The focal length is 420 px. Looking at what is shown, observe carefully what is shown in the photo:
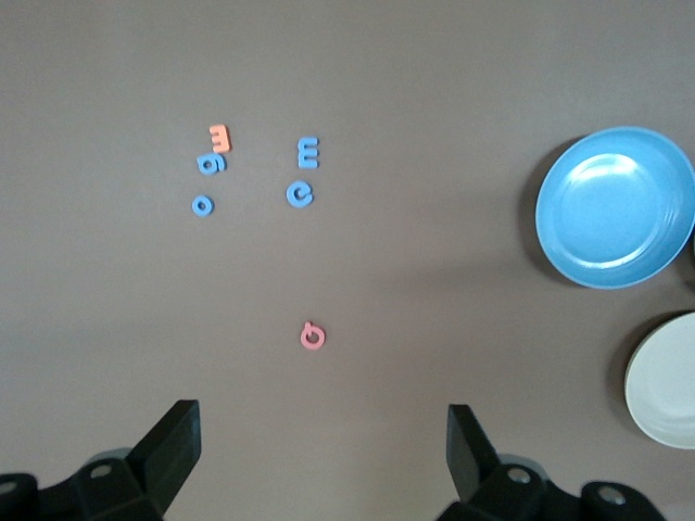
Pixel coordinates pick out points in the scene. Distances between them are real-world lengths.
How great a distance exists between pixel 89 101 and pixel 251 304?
0.328 m

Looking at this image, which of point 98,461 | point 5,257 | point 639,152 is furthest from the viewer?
point 5,257

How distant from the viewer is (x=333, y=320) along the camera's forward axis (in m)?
0.573

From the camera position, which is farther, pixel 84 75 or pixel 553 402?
pixel 553 402

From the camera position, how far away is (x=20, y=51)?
51.6cm

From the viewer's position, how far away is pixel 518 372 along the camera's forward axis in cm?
58.3

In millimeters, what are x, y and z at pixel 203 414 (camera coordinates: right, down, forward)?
(-211, 214, 601)

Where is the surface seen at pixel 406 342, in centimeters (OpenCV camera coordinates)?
(7.6, 10.6, 57.7)

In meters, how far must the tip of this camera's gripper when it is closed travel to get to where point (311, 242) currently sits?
0.403

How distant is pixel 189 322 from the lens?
0.576 m

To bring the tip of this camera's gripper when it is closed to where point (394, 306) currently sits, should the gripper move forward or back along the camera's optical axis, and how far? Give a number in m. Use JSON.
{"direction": "forward", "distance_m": 0.404}

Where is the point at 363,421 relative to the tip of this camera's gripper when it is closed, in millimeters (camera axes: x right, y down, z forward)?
(28, 161, 436)

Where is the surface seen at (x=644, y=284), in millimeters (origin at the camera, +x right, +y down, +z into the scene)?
(392, 26, 557)

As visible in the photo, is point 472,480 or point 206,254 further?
point 206,254

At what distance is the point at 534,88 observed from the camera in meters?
0.515

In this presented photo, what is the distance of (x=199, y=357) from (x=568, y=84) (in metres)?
0.599

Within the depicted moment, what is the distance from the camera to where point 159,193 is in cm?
54.5

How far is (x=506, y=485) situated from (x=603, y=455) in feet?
2.100

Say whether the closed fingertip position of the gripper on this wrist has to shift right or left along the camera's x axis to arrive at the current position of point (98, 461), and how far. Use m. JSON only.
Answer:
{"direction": "left", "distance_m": 0.055}

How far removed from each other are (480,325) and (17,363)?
651mm

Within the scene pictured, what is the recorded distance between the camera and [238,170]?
21.21 inches

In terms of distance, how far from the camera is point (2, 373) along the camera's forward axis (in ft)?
1.950

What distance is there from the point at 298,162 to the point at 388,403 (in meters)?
0.352

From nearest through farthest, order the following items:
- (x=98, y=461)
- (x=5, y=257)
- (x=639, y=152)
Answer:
1. (x=98, y=461)
2. (x=639, y=152)
3. (x=5, y=257)

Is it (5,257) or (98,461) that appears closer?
(98,461)

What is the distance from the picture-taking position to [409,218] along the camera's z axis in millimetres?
547

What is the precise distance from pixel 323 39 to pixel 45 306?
1.690 ft
